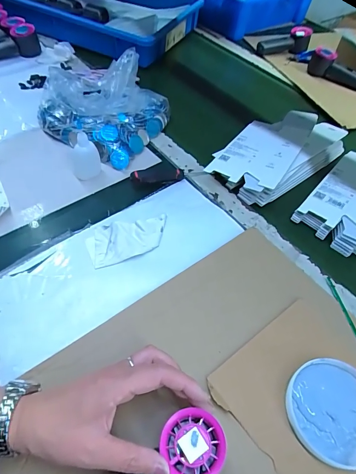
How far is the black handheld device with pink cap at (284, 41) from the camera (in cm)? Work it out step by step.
Opposite edges: (257, 42), (310, 39)
True size ≈ 14.5 cm
Size in the image = √((310 - 257)² + (42 - 39)²) = 53 px
Focal length ≈ 320 px
Distance from the camera = focal length · true size / size in the image = 320 · 14.5 / 53 = 87.5 cm
